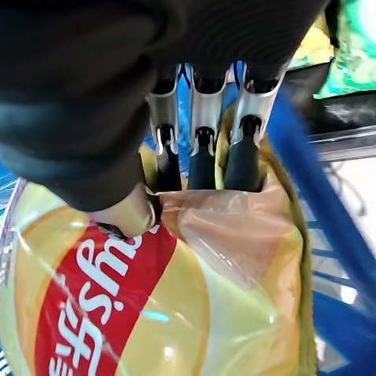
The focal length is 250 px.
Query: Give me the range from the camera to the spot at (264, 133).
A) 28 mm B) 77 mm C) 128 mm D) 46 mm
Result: C
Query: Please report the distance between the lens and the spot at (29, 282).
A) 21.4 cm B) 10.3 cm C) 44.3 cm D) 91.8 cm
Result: B
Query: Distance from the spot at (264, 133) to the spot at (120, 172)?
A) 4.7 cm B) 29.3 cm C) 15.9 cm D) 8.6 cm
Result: D
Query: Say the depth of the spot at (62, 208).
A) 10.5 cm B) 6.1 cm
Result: A
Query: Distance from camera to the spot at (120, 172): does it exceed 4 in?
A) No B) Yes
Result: A
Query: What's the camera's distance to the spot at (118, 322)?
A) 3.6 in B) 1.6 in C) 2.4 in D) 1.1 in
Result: A
